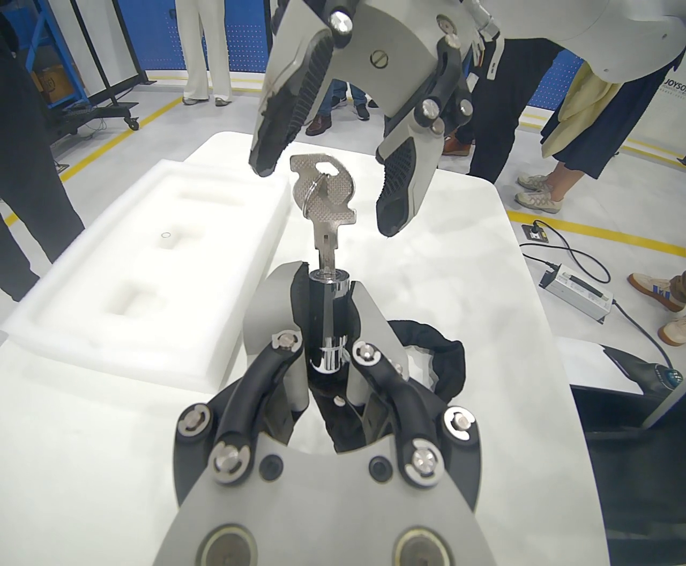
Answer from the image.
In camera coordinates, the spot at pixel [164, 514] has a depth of 175 mm.
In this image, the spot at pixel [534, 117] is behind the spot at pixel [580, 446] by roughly 2264 mm.
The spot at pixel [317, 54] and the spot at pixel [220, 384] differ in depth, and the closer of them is the spot at pixel [317, 54].
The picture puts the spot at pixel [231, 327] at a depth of 242 mm.
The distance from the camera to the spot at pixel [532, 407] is 242 mm.
